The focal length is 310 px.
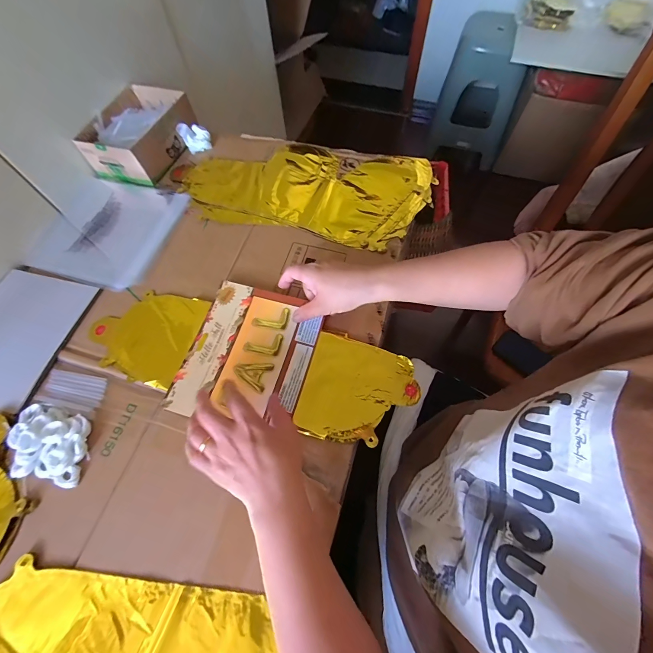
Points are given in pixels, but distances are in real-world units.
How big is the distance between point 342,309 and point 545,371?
0.742 ft

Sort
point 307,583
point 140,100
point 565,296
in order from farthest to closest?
point 140,100 → point 565,296 → point 307,583

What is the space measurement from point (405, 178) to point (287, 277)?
0.996 ft

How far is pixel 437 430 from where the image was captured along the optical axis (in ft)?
1.466

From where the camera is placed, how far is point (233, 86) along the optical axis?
118.4 cm

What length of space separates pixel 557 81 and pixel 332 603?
7.170 feet

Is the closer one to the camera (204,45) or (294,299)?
(294,299)

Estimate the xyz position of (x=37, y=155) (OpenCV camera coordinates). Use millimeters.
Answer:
(-497, -294, 531)

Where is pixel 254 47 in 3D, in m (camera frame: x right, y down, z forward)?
(-0.254, -0.989, 1.094)

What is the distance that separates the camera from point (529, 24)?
1.376m

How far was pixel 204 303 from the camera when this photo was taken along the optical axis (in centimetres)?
44.8

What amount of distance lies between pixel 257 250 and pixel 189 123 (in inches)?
13.28

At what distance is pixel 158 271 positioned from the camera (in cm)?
49.1

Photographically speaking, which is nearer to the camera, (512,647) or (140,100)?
(512,647)

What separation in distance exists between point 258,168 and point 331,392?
1.446 feet

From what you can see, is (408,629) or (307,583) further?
(408,629)

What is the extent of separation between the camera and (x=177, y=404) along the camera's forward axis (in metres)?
0.386

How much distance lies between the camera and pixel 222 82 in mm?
1165

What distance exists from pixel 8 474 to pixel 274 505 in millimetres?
332

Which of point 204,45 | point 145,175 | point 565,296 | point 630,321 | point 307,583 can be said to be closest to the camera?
point 630,321

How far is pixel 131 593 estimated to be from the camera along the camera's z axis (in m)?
0.314

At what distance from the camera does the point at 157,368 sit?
41.0 centimetres

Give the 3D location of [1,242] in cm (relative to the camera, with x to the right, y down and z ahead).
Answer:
(-56.0, -14.5, 53.1)
